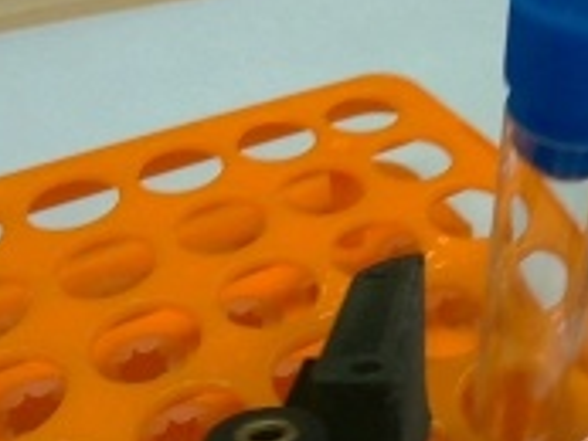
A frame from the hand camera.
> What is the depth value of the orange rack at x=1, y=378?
5.2 inches
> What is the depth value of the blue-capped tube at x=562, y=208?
3.1 inches
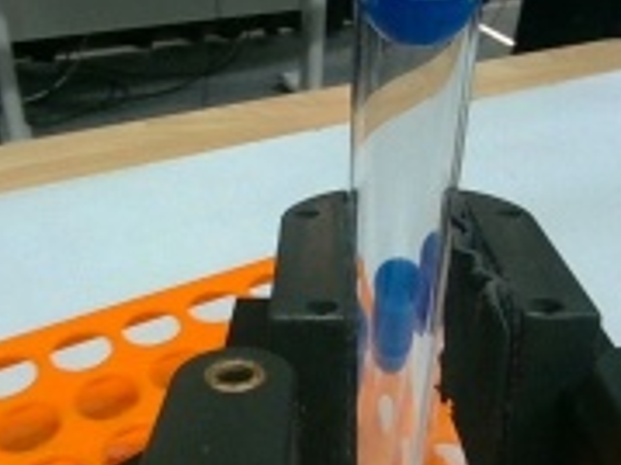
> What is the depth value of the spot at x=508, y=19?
105.3 inches
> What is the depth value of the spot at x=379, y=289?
3.4 inches
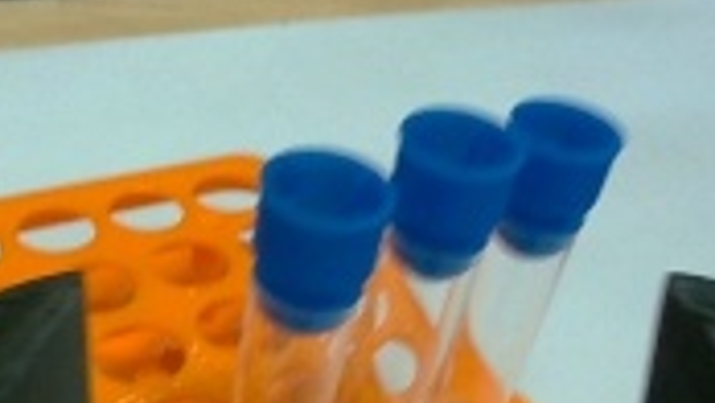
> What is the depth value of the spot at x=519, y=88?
16.8 inches
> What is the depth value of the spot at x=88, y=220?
8.1 inches
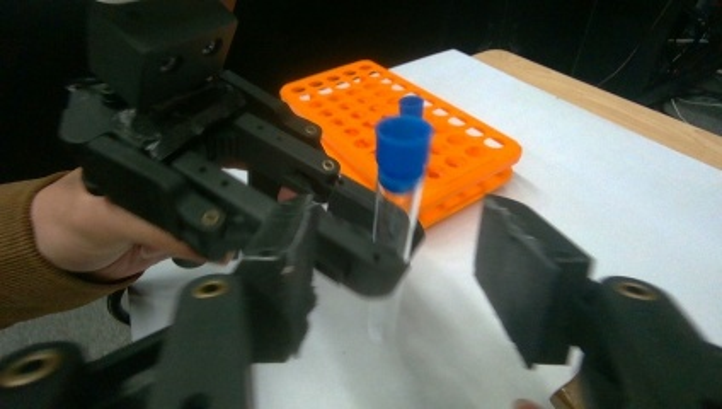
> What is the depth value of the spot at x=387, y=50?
54.0 inches
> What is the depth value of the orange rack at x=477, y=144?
12.3 inches
